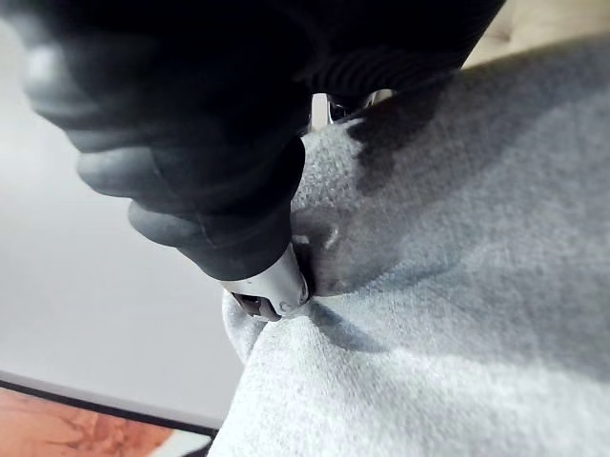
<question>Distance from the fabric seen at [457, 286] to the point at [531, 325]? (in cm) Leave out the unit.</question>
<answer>1.8</answer>
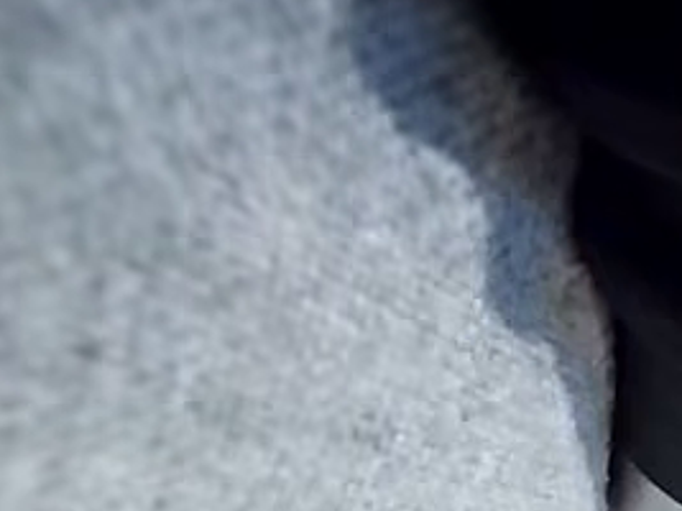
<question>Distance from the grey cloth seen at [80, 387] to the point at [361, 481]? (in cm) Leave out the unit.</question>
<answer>2.4</answer>
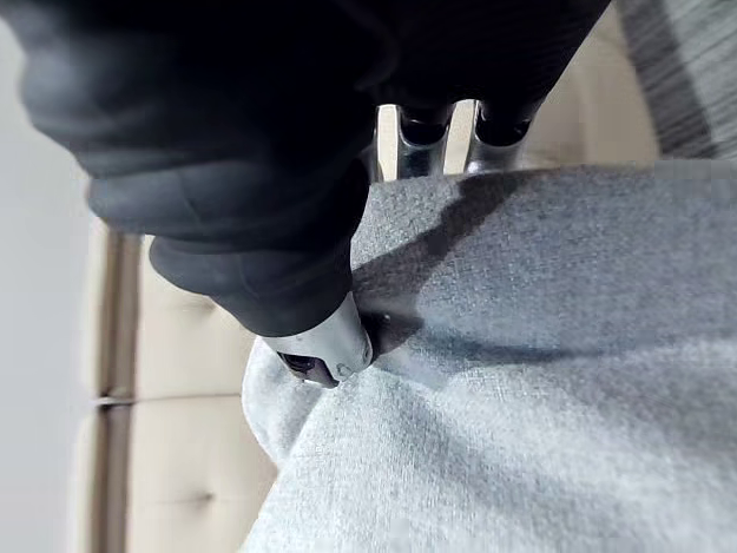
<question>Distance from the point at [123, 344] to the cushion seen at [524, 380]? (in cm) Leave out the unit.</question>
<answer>96.0</answer>
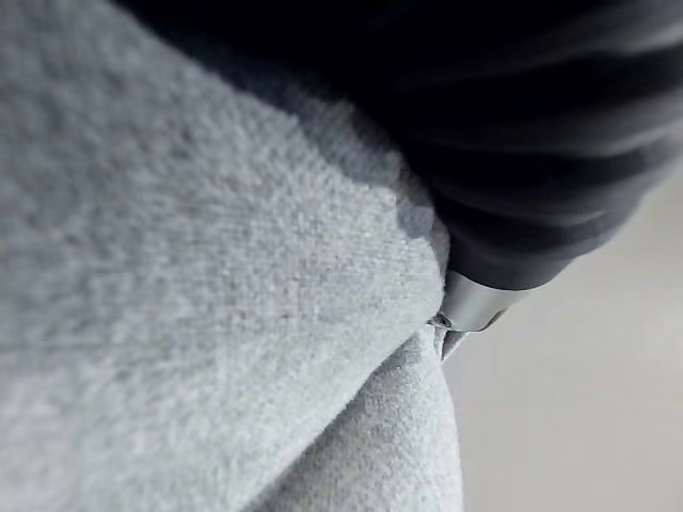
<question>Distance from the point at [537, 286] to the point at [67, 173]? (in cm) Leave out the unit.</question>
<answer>9.4</answer>
